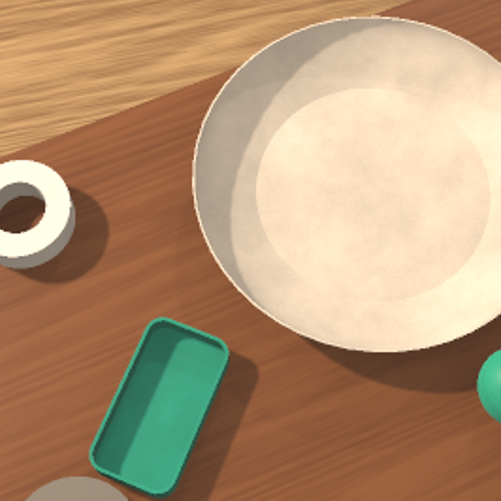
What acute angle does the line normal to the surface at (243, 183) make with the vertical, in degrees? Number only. 21
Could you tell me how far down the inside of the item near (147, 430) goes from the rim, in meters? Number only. 0.013
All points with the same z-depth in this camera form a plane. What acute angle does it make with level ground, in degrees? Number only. 21
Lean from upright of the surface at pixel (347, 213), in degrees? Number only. 90
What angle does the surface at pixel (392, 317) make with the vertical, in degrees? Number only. 67
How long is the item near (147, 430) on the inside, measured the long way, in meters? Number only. 0.086
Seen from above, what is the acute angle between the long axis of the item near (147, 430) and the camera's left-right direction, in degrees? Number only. 68
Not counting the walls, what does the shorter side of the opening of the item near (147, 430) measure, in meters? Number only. 0.045
